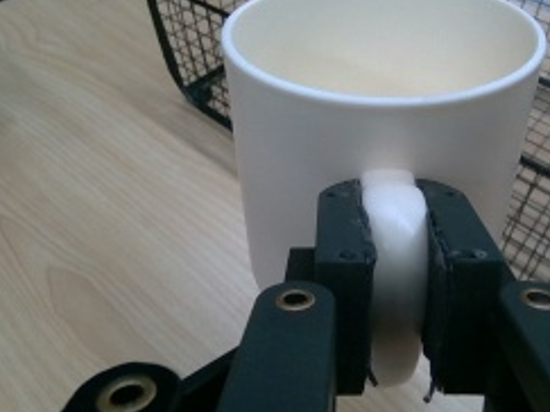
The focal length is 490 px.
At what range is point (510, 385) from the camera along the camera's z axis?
0.067 meters

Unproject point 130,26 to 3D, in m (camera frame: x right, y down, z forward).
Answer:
(-0.133, -0.169, 0.478)

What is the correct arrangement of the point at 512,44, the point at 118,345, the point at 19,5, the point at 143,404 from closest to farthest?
the point at 143,404 → the point at 512,44 → the point at 118,345 → the point at 19,5

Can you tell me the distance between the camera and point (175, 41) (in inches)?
17.09

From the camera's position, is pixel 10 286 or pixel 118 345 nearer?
pixel 118 345

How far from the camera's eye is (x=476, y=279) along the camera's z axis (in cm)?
6.9

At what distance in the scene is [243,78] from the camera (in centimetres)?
9.7

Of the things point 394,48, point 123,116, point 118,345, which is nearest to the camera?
point 394,48

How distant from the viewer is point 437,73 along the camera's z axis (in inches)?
6.38

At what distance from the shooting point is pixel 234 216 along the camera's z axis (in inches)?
12.66

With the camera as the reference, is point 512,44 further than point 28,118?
No

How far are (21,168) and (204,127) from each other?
0.127m

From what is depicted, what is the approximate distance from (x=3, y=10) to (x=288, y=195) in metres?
0.519

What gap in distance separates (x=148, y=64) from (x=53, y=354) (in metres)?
0.255

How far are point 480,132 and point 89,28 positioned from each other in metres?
0.469

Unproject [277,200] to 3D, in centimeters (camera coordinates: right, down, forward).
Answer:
(0.1, -0.1, 11.4)

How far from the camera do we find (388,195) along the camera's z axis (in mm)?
85

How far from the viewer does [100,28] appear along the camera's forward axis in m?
0.480

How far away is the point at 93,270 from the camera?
1.011ft

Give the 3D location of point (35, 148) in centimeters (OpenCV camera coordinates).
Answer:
(-17.0, -4.2, 38.1)

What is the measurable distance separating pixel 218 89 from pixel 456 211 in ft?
1.122

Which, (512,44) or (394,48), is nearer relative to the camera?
(512,44)

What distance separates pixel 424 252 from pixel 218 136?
304 mm
